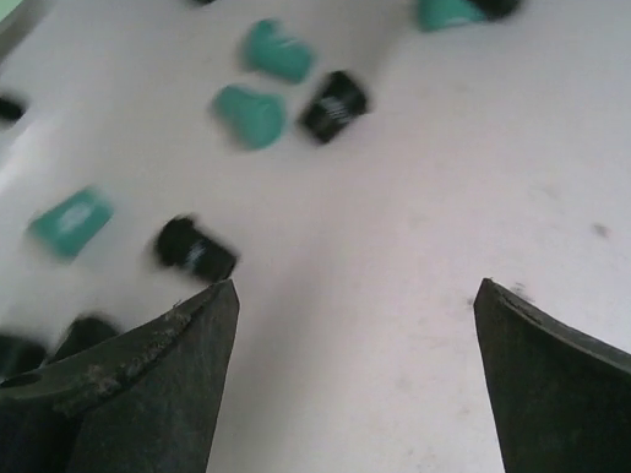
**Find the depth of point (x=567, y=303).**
Point (x=567, y=303) sits about 27.3 cm away.

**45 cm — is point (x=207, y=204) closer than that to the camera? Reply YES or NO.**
YES

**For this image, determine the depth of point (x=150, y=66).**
Roughly 36.9 cm from the viewpoint.

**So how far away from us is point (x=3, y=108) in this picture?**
Point (x=3, y=108) sits about 35.8 cm away.

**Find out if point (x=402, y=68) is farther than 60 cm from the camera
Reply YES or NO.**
NO

